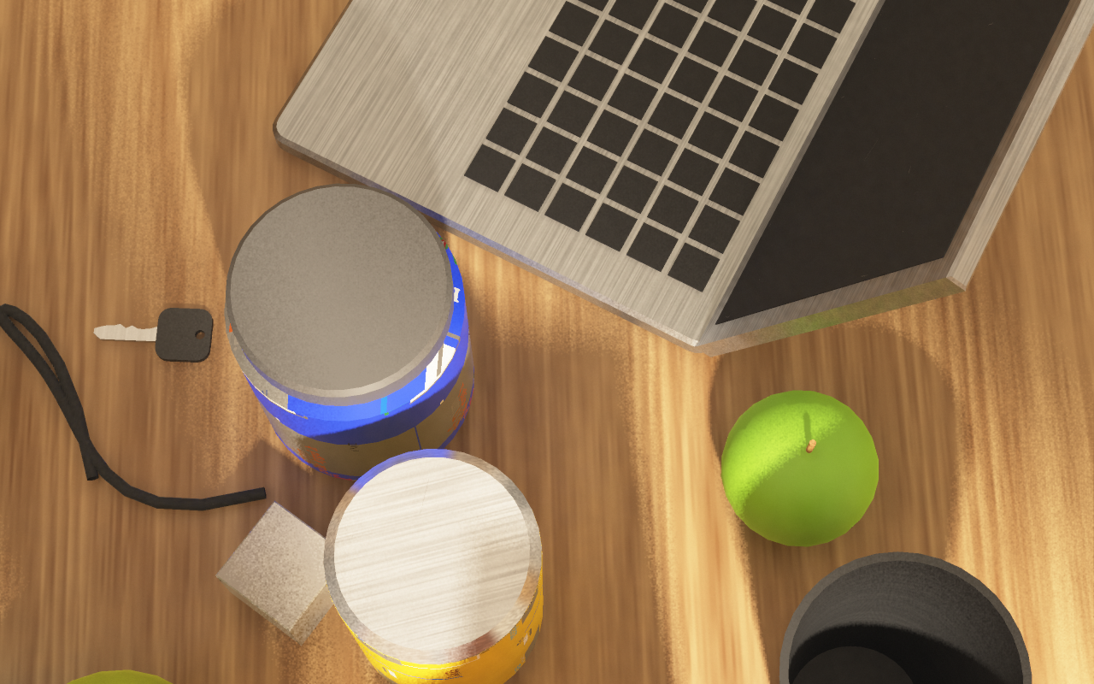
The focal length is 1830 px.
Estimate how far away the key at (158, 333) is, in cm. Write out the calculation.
Actual size ≈ 4.8 cm
Opposite edges: (94, 331), (211, 336)
Apparent size = √((211 - 94)² + (336 - 331)²) = 117 px
Distance = focal length × actual size / apparent size = 1830 × 4.8 / 117 = 75.1 cm
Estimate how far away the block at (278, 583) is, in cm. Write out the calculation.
Actual size ≈ 3.7 cm
Opposite edges: (257, 611), (317, 533)
Apparent size = √((317 - 257)² + (611 - 533)²) = 98 px
Distance = focal length × actual size / apparent size = 1830 × 3.7 / 98 = 69.1 cm
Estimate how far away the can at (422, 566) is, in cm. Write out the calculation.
Actual size ≈ 7.3 cm
Opposite edges: (324, 566), (542, 566)
Apparent size = 542 - 324 = 218 px
Distance = focal length × actual size / apparent size = 1830 × 7.3 / 218 = 61.3 cm
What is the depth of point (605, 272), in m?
0.752
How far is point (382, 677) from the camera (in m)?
0.713
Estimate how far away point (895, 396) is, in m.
0.748
